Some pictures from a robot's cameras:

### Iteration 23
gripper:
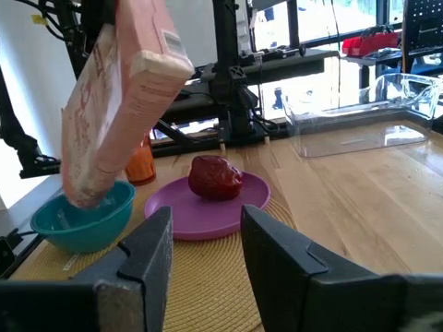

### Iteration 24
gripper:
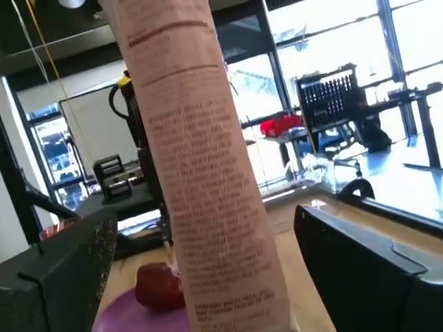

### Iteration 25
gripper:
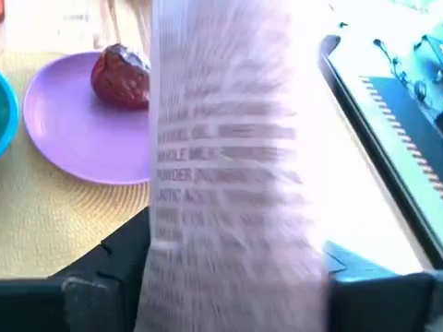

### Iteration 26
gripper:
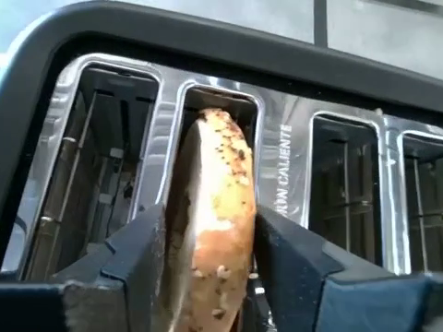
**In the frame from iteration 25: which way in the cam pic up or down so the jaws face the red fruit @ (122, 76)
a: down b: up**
b

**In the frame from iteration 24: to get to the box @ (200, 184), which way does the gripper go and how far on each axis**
left by 0.0 inches, then up by 0.0 inches, then forward by 1.2 inches

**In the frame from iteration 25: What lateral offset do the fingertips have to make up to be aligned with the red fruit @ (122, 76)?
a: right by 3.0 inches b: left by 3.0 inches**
b

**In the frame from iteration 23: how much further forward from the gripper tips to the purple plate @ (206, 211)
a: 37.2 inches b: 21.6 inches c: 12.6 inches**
c

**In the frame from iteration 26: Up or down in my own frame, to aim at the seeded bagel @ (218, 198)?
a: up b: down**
a

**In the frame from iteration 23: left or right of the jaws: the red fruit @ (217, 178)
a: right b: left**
a

